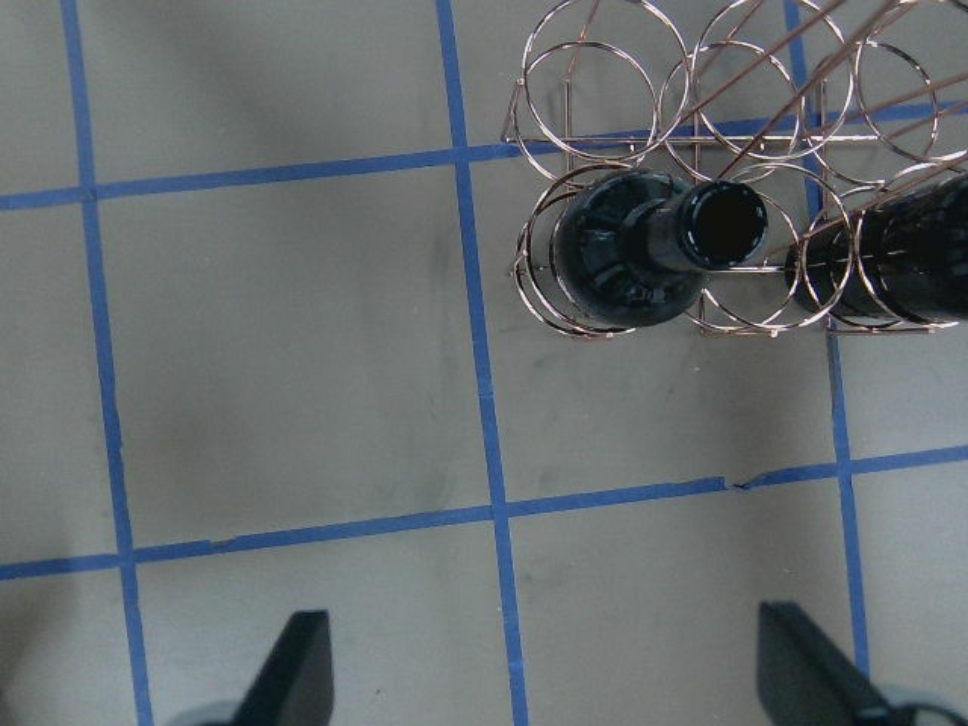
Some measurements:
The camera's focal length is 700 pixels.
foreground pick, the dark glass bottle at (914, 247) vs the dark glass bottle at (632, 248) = The dark glass bottle at (632, 248)
